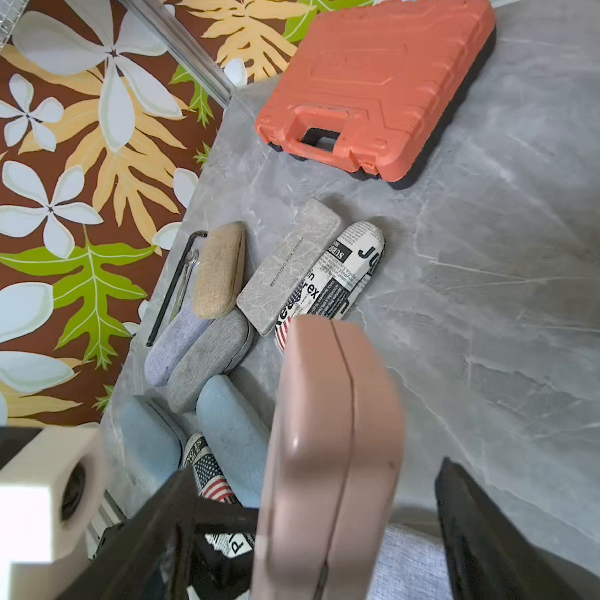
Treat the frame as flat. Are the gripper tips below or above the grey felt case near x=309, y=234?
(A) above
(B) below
(B) below
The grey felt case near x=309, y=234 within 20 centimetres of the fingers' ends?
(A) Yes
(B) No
(B) No
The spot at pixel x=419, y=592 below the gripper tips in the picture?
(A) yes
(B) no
(A) yes
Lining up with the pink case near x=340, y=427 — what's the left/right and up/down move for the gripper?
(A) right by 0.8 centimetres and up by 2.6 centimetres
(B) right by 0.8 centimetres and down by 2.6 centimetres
(A) right by 0.8 centimetres and up by 2.6 centimetres
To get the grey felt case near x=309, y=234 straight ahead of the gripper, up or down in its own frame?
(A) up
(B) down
(B) down
